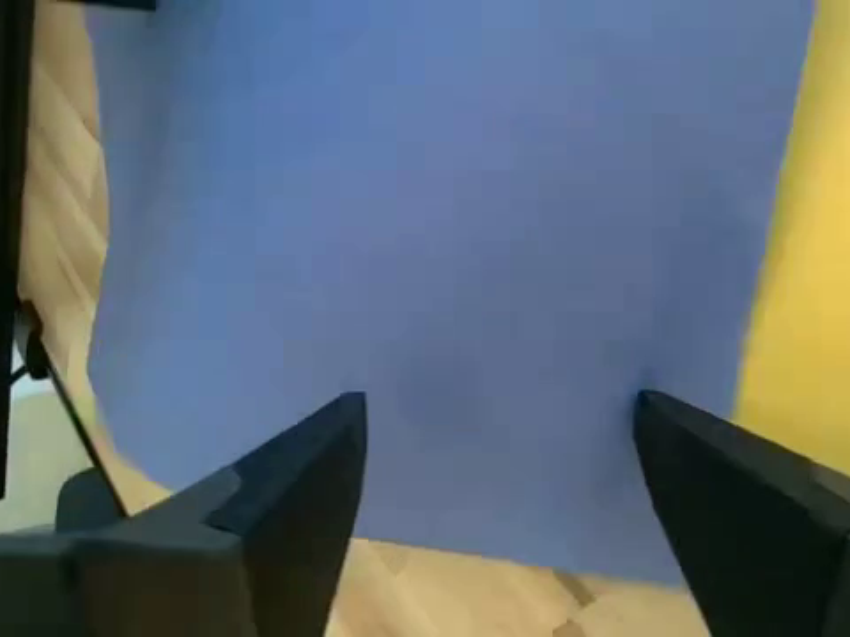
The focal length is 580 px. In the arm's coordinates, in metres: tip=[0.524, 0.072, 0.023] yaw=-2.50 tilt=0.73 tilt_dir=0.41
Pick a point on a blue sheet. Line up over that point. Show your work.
Blue sheet: pixel (443, 186)
Spot straight below the gripper: (584, 383)
Gap right in the picture ~ -0.043 m
Gap up in the picture ~ 0.045 m
Picture right, in the arm's axes = (cos(yaw), sin(yaw)) = (cos(-2.50), sin(-2.50)) = (-0.801, -0.598)
Picture up, in the arm's axes = (-sin(yaw), cos(yaw)) = (0.598, -0.801)
Move = gap right * picture right + gap up * picture up = -0.043 * (-0.801, -0.598) + 0.045 * (0.598, -0.801) = (0.061, -0.010) m
Goal = tip + move = (0.524, 0.072) + (0.061, -0.010) = (0.585, 0.062) m
Length of the move = sqrt(0.061**2 + (-0.010)**2) = 0.062 m
Already lined up (within 0.02 m)? 0.062 >= 0.02, so no
